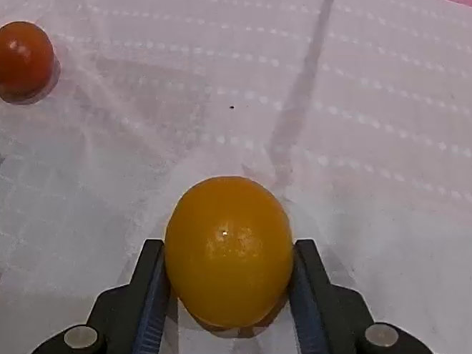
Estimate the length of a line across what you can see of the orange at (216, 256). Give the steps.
Physical span ≈ 3.2 cm
Endpoints: (165, 256), (293, 256)
Span in the image = 293 - 165 = 128 px
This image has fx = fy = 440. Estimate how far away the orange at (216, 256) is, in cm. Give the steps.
Depth = focal length * physical span / span in the image = 440 * 3.2 / 128 = 11.0 cm
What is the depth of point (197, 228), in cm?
10.4
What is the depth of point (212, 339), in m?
0.114
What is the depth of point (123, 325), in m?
0.081
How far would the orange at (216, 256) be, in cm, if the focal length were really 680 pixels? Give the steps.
Depth = focal length * physical span / span in the image = 680 * 3.2 / 128 = 17.0 cm
